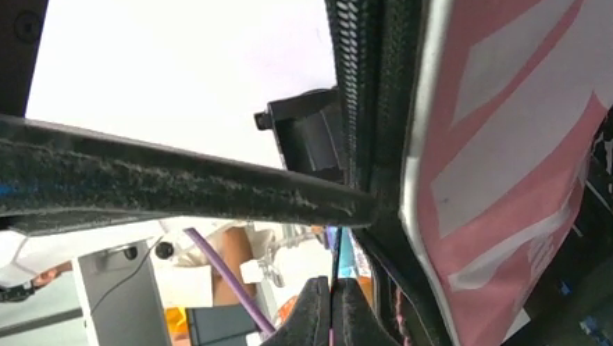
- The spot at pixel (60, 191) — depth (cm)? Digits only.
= 7.6
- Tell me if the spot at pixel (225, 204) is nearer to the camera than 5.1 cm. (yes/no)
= No.
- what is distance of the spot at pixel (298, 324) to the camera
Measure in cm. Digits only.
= 10.7
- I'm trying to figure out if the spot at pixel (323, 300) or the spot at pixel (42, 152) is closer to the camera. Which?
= spot at pixel (42, 152)
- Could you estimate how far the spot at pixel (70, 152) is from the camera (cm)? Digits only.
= 7.7
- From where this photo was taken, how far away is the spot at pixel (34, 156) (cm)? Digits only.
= 7.5
